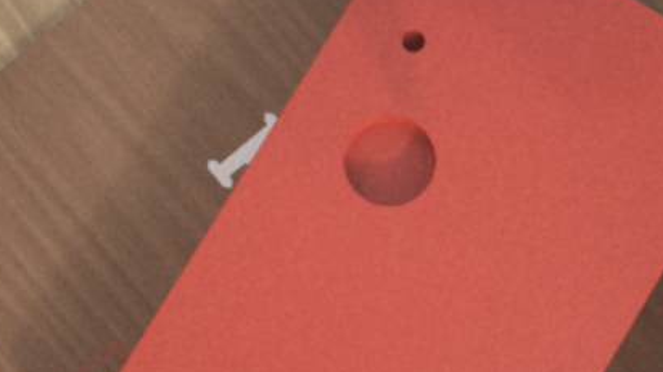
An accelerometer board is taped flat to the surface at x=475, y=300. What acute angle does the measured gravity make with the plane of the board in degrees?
90 deg

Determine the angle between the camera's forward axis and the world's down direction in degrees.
9 deg

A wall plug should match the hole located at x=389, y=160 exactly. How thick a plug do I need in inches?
1.0 in

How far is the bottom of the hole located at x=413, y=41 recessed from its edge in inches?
0.3 in

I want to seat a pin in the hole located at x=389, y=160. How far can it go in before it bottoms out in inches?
0.3 in

